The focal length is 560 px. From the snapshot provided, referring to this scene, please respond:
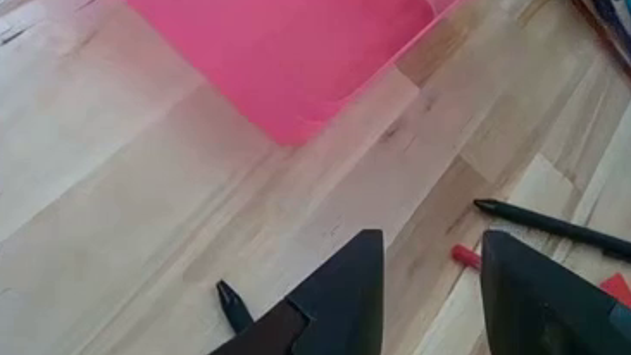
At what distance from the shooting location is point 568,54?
0.414 meters

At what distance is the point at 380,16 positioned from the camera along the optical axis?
367 millimetres

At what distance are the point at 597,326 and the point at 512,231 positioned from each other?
0.285 m

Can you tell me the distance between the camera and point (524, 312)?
3.08 inches

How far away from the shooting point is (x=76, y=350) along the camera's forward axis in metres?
0.246

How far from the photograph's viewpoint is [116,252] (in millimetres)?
265

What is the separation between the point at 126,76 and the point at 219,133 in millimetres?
54

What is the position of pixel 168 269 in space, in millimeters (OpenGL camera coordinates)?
(-66, -42, -269)

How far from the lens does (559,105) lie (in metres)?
0.390

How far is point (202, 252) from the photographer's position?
276mm

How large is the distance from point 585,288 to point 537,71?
35.8 centimetres

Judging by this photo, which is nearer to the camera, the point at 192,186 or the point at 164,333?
the point at 164,333

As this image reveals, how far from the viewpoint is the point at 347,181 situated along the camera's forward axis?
12.36 inches

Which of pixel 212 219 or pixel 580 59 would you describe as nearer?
pixel 212 219

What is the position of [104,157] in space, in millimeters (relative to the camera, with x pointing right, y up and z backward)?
(-99, 10, -280)

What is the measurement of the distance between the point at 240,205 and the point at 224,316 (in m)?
0.055

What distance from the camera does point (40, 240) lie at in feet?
0.846

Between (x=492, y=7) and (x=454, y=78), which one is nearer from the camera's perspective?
(x=454, y=78)

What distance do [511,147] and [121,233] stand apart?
0.791ft

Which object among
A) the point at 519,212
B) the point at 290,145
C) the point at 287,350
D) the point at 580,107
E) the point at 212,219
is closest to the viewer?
the point at 287,350

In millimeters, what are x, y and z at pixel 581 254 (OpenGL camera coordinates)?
(173, -50, -344)

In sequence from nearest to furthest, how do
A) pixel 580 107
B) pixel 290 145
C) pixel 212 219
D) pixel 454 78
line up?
pixel 212 219 → pixel 290 145 → pixel 454 78 → pixel 580 107

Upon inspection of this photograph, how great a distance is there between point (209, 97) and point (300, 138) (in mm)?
53
